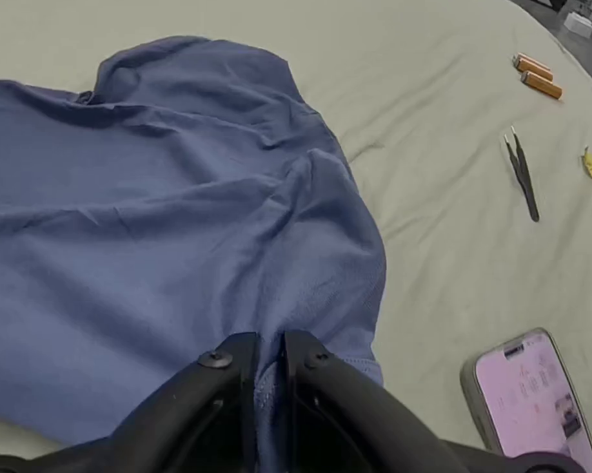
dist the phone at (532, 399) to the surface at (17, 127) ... 460 millimeters
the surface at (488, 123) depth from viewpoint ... 377 millimeters
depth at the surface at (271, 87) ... 316 millimeters
